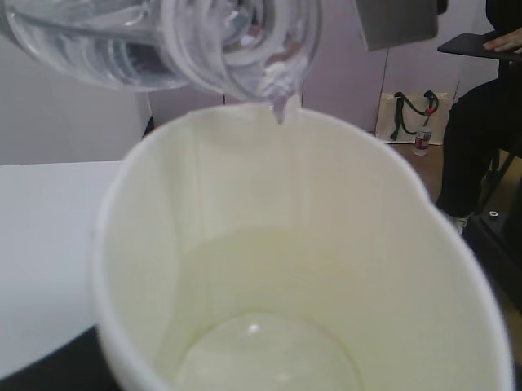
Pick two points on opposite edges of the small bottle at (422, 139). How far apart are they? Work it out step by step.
Actual span ≈ 16.0 cm
Edges: (419, 155), (426, 125)
Apparent span = √((426 − 419)² + (155 − 125)²) = 31 px
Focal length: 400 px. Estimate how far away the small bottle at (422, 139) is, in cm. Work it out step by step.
Depth = focal length × actual span / apparent span = 400 × 16.0 / 31 = 206.5 cm
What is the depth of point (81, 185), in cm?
43.9
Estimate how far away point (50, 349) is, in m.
0.27
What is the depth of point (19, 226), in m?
0.38
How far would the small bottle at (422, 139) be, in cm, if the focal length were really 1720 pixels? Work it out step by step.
Depth = focal length × actual span / apparent span = 1720 × 16.0 / 31 = 887.7 cm
